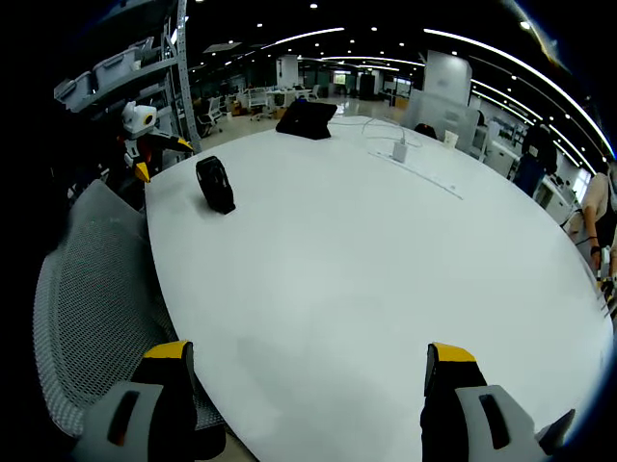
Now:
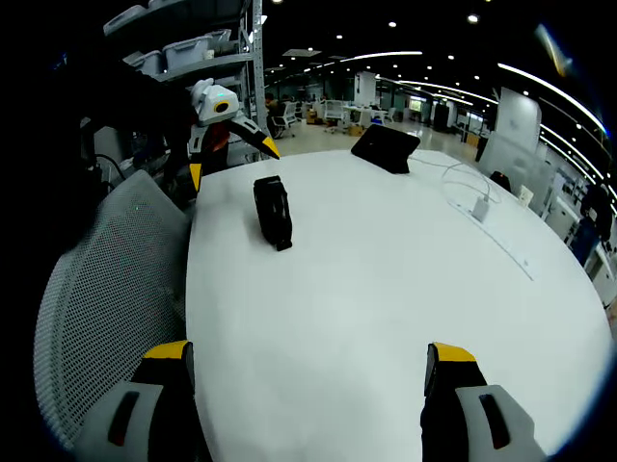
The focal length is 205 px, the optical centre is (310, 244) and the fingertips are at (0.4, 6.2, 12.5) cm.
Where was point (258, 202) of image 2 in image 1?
[201, 179]
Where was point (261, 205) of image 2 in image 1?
[204, 180]
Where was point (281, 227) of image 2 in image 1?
[223, 195]
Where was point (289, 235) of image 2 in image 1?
[232, 199]
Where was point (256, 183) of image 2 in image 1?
[198, 164]
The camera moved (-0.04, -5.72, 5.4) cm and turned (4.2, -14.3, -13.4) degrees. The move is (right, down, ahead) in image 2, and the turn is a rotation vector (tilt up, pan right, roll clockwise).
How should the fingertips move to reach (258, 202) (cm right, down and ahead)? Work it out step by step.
Same point in image 1: (201, 179)
Lens distortion: too large to triangulate
Depth by eye ≈ 29.6 cm
Right of the camera ≈ -7.8 cm
Down from the camera ≈ -6.3 cm
Offset = (right, down, depth) - fingertips = (-7.8, -6.3, 29.6) - (0.4, 6.2, 12.5) = (-8.2, -12.5, 17.1) cm
Between the fingers? no
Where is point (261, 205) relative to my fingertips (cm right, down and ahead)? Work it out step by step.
Same point in image 1: (204, 180)
Lens distortion: too large to triangulate
Depth by eye ≈ 29.4 cm
Right of the camera ≈ -7.2 cm
Down from the camera ≈ -5.8 cm
Offset = (right, down, depth) - fingertips = (-7.2, -5.8, 29.4) - (0.4, 6.2, 12.5) = (-7.6, -12.0, 16.9) cm
Between the fingers? no
